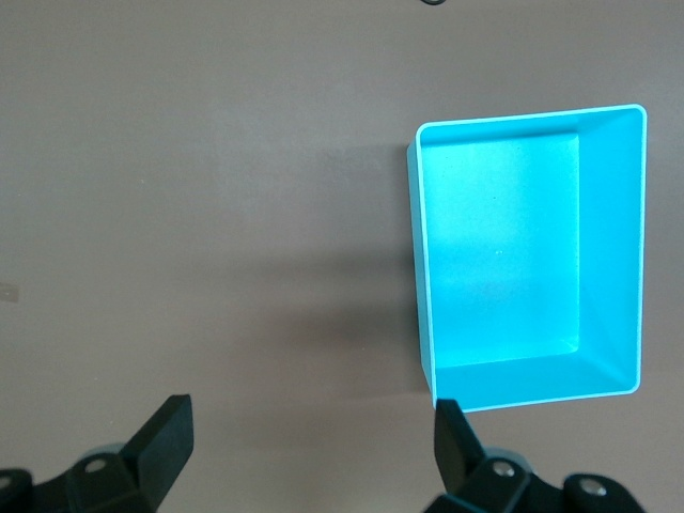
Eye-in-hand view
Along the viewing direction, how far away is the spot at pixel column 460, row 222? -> approx. 53.3 centimetres
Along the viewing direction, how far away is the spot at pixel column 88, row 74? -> approx. 48.6 centimetres
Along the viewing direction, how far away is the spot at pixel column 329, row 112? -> approx. 50.4 centimetres
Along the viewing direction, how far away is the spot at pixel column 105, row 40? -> approx. 48.1 centimetres
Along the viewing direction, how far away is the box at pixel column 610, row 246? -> approx. 48.5 centimetres
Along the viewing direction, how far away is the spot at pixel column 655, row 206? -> approx. 53.8 centimetres
